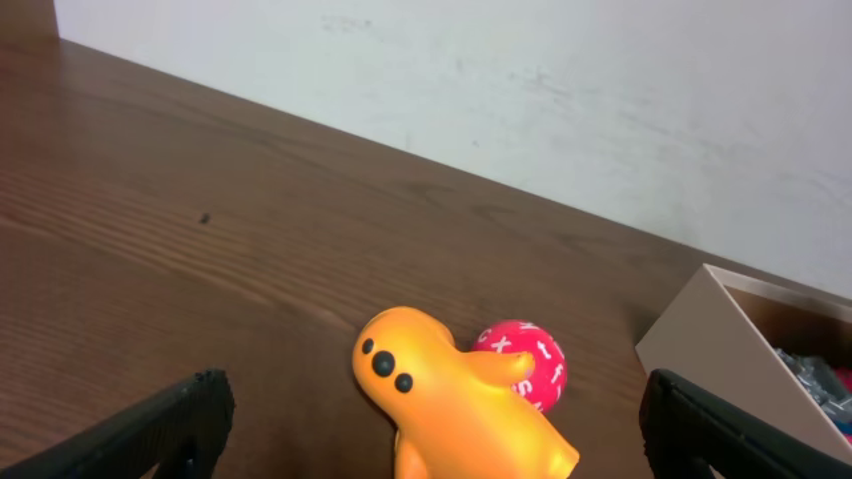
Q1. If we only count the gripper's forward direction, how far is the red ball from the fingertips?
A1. 150 millimetres.

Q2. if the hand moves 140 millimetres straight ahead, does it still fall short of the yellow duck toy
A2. No.

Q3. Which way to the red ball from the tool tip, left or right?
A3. Right.

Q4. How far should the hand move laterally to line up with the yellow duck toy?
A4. Right: 23 millimetres.

